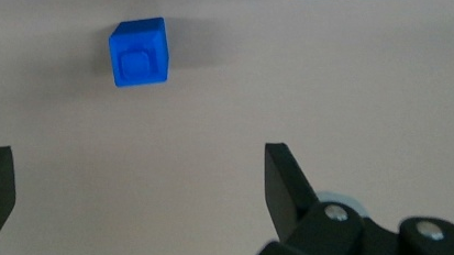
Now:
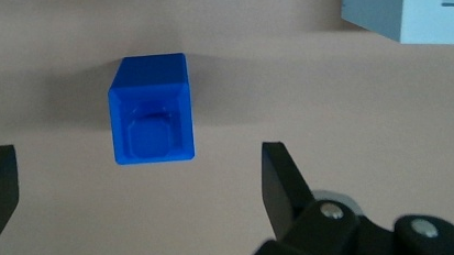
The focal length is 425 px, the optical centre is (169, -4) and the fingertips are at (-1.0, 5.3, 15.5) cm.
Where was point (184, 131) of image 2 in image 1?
[158, 61]
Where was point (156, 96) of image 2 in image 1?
[140, 39]
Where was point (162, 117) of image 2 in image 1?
[143, 51]
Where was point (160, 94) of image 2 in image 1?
[142, 38]
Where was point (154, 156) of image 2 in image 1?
[140, 78]
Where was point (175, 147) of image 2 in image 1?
[153, 72]
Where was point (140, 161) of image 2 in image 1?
[131, 82]
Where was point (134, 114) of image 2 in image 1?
[125, 51]
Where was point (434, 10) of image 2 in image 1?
out of view
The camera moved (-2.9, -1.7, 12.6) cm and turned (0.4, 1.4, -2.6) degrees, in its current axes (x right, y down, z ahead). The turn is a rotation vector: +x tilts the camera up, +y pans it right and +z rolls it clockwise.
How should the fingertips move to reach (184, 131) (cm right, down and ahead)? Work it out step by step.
Same point in image 1: (158, 61)
Lens distortion: small
Corrected for the turn = (158, 61) rotated by (-0.4, -1.4, 2.6) degrees = (145, 63)
Disparity in y = 63 − 131 = -68 px
Pixels from centre = 63 − (-4) = 67 px
Depth = (focal length × move down − pixels from centre × move ahead) ÷ disparity = (425 × (-1.7) − 67 × 12.6) ÷ (-68) = (-722.5 − 844.2) ÷ (-68) = -1566.7 ÷ (-68) = 23.0 cm
Right of the camera = (x − centre x) × depth ÷ focal length = (184 − 169) × 23.0 ÷ 425 = 0.8 cm
Down from the camera = (y − centre y) × depth ÷ focal length = (131 − (-4)) × 23.0 ÷ 425 = 7.3 cm
From the fingertips = (right, down, depth) − fingertips = (0.8, 7.3, 23.0) − (-1.0, 5.3, 15.5) = (1.8, 2.0, 7.5) cm
Between the fingers? no
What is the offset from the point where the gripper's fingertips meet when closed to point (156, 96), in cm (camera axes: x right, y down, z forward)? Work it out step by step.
Same point in image 1: (140, 39)
Lens distortion: small
Corrected for the turn = (140, 39) rotated by (-0.4, -1.4, 2.6) degrees = (128, 40)
Disparity in y = 40 − 96 = -56 px
Pixels from centre = 40 − (-4) = 44 px
Depth = (focal length × move down − pixels from centre × move ahead) ÷ disparity = (425 × (-1.7) − 44 × 12.6) ÷ (-56) = (-722.5 − 554.4) ÷ (-56) = -1276.9 ÷ (-56) = 22.8 cm
Right of the camera = (x − centre x) × depth ÷ focal length = (156 − 169) × 22.8 ÷ 425 = -0.7 cm
Down from the camera = (y − centre y) × depth ÷ focal length = (96 − (-4)) × 22.8 ÷ 425 = 5.4 cm
From the fingertips = (right, down, depth) − fingertips = (-0.7, 5.4, 22.8) − (-1.0, 5.3, 15.5) = (0.3, 0.1, 7.3) cm
Between the fingers? no
